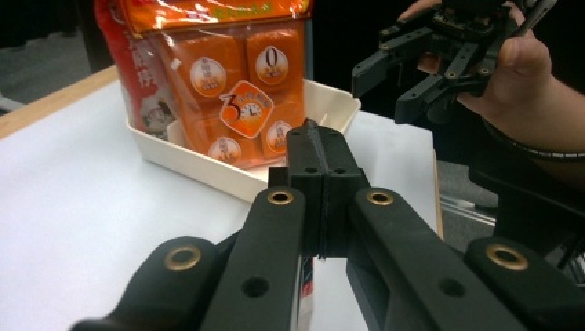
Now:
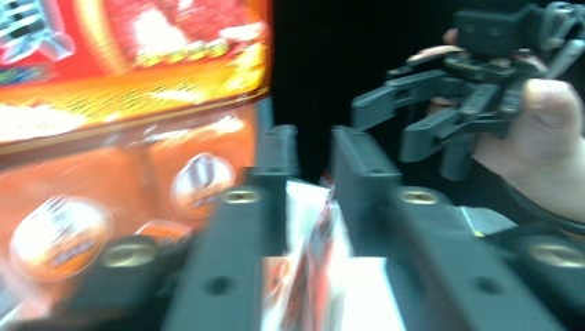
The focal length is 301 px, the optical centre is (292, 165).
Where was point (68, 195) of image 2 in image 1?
[208, 57]
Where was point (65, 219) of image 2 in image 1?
[207, 69]
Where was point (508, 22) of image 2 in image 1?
out of view
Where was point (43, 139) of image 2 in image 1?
[202, 26]
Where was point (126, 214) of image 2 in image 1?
[233, 73]
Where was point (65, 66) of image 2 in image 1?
out of view
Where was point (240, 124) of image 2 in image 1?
[294, 32]
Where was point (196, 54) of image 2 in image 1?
out of view
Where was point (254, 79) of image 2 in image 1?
[304, 5]
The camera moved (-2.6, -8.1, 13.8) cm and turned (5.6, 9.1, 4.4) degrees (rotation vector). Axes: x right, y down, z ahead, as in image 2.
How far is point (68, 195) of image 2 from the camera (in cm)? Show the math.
In image 1: (208, 57)
Lens distortion: small
Corrected for the turn = (208, 57) rotated by (-5.6, -9.1, -4.4) degrees = (150, 92)
Disparity in y = 92 − 195 = -103 px
Pixels from centre = 92 − 165 = -73 px
Depth = (focal length × move down − pixels from centre × move ahead) ÷ disparity = (301 × (-8.1) − (-73) × 13.8) ÷ (-103) = (-2438.1 − (-1007.4)) ÷ (-103) = -1430.7 ÷ (-103) = 13.9 cm
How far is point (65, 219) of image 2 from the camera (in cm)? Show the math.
In image 1: (207, 69)
Lens distortion: small
Corrected for the turn = (207, 69) rotated by (-5.6, -9.1, -4.4) degrees = (149, 105)
Disparity in y = 105 − 219 = -114 px
Pixels from centre = 105 − 165 = -60 px
Depth = (focal length × move down − pixels from centre × move ahead) ÷ disparity = (301 × (-8.1) − (-60) × 13.8) ÷ (-114) = (-2438.1 − (-828)) ÷ (-114) = -1610.1 ÷ (-114) = 14.1 cm
